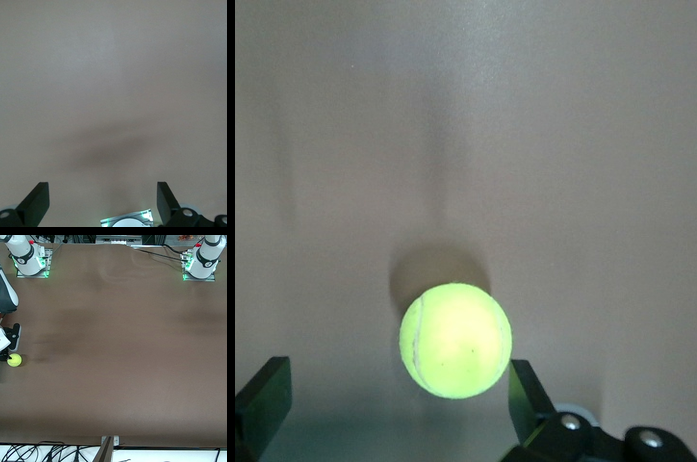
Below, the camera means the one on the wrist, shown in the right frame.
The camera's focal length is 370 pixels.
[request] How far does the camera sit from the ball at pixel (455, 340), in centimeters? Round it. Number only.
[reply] 19
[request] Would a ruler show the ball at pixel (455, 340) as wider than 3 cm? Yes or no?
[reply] Yes
